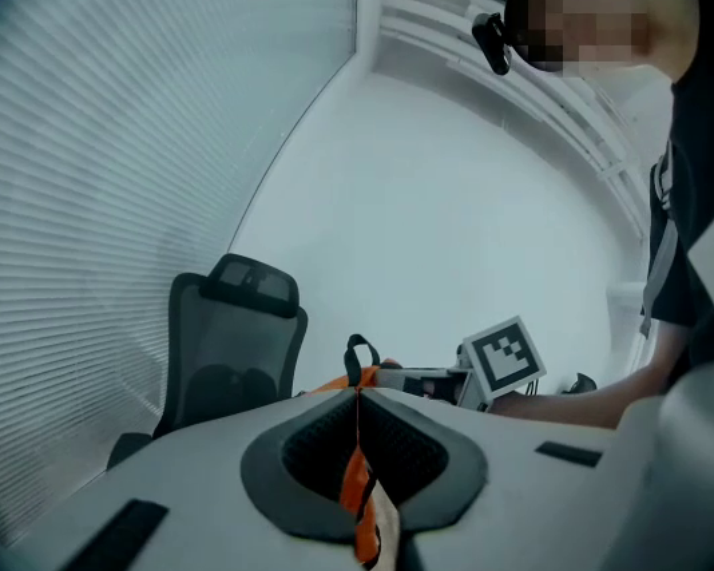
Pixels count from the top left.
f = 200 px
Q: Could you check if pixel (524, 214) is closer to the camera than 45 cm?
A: No
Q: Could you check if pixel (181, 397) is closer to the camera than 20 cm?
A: No
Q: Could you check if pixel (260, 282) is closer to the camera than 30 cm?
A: No
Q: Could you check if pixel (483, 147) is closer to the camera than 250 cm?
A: Yes
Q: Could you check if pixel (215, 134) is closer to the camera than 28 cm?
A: No
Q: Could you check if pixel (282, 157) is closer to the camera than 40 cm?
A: No
